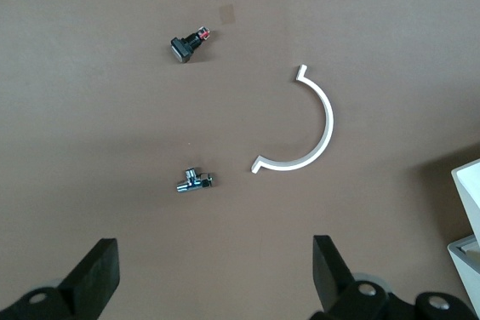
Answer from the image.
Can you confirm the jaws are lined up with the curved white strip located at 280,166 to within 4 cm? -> no
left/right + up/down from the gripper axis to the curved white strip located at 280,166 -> right 8.0 cm, down 4.9 cm
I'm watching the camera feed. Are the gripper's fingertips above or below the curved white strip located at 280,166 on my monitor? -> below
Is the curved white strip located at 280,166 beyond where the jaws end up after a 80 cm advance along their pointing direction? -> no
